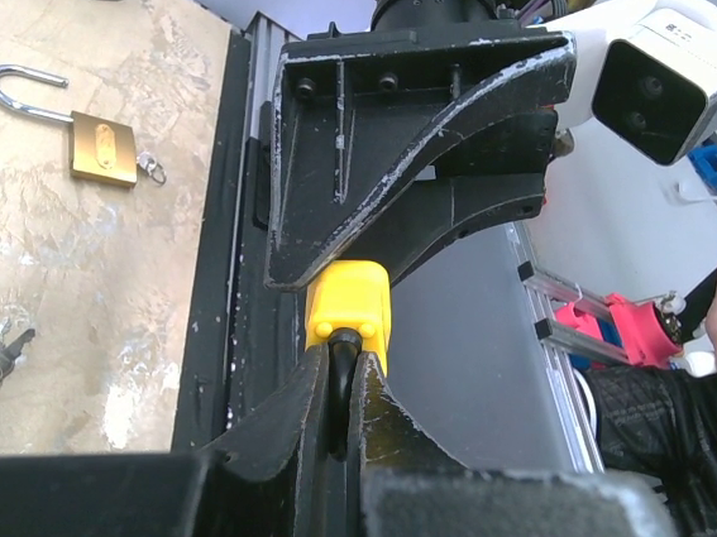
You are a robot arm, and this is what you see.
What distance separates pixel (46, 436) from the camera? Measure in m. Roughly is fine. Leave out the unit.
0.31
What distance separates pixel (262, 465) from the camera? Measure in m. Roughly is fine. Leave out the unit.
0.07
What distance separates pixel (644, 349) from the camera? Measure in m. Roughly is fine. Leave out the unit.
0.90
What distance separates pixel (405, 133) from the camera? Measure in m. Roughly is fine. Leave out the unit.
0.17
